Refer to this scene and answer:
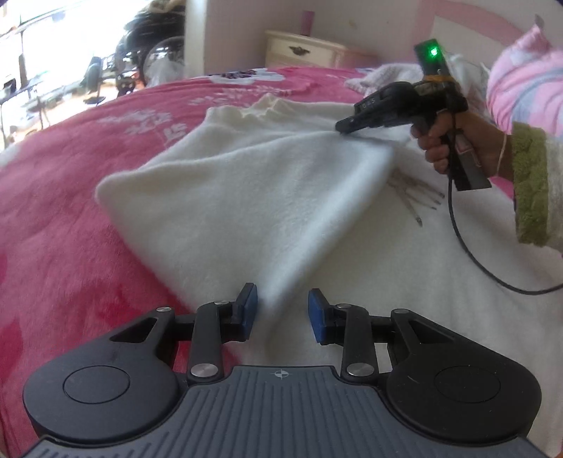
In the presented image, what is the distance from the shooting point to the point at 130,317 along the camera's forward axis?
0.499 ft

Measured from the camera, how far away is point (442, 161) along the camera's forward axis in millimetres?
241

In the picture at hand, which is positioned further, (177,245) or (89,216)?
(89,216)

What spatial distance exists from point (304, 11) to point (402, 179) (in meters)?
1.399

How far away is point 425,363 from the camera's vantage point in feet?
0.198

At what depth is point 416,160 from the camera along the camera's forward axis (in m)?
0.336

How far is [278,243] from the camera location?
0.193 metres

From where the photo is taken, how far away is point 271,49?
1.318 metres

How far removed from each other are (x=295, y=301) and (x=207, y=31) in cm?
161.7

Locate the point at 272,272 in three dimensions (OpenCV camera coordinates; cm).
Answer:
(-0.7, 2.6, 17.0)

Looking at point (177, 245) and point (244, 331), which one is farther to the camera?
point (177, 245)

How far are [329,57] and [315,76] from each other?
2.179 ft

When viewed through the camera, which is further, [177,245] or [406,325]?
[177,245]

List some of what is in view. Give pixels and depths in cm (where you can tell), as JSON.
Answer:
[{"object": "cream nightstand", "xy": [303, 49], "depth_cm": 117.9}, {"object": "white fleece garment", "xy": [246, 197], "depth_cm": 21.8}, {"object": "black cable", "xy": [465, 247]}, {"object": "pink bedspread", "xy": [70, 218], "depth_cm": 20.0}]

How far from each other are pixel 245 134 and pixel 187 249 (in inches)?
7.73

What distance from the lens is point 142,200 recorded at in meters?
0.179

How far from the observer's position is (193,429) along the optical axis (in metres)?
0.042

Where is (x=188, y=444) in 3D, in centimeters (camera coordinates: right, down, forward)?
(-1.9, 4.2, 3.8)
